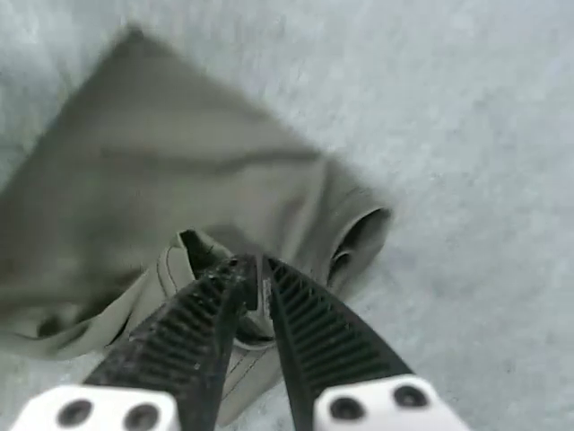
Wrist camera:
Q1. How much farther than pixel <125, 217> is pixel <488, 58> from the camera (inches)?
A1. 1.7 inches

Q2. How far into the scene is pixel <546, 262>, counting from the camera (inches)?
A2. 10.4 inches

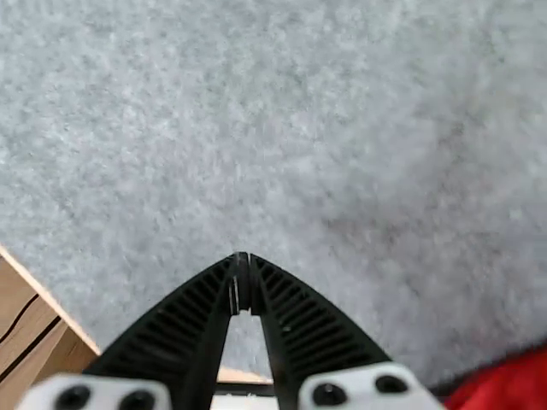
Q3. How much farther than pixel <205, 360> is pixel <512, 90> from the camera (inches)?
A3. 2.8 inches

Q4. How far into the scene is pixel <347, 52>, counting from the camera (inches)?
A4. 6.1 inches

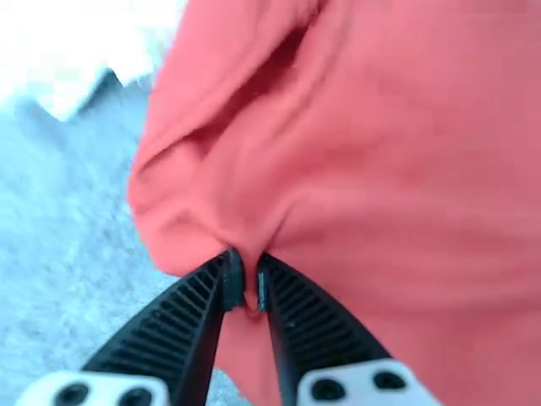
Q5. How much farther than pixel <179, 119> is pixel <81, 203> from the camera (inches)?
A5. 1.3 inches

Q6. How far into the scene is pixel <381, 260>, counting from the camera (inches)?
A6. 6.7 inches

